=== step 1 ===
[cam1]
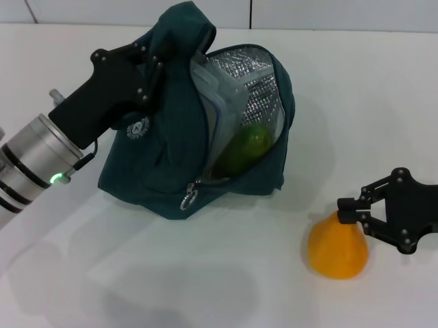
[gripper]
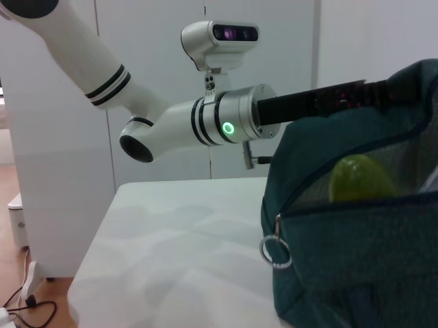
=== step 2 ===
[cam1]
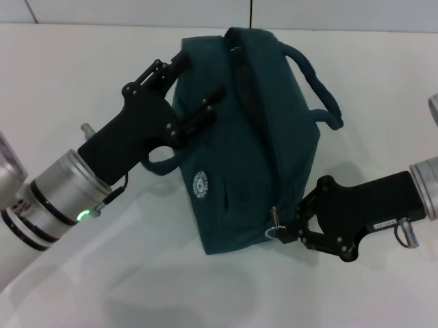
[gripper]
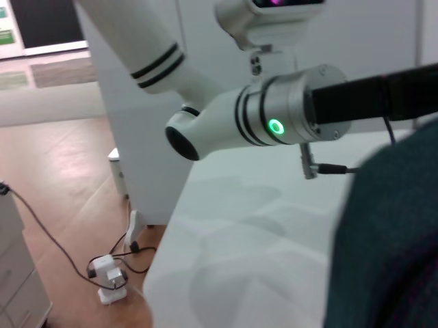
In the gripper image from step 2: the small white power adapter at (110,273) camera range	1.4 meters
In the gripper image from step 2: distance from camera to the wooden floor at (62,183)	2.3 meters
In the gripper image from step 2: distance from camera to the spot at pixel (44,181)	2.4 meters
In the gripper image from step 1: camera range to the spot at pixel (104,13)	1.3 meters
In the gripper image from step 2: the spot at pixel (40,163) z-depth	2.6 meters
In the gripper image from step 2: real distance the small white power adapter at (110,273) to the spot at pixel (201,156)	1.0 meters
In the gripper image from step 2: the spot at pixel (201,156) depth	0.5 meters
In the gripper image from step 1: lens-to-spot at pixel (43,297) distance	1.6 meters
